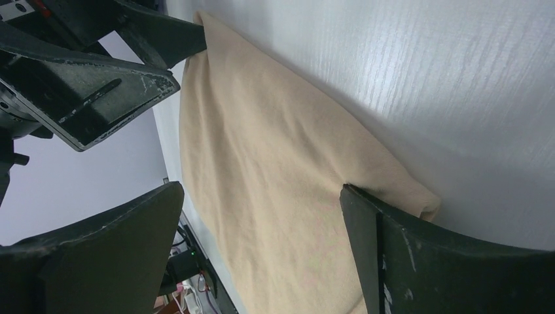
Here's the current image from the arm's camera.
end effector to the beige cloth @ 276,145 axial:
4.6 centimeters.
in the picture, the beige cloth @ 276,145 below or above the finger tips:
Above.
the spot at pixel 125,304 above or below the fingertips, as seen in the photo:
Below.
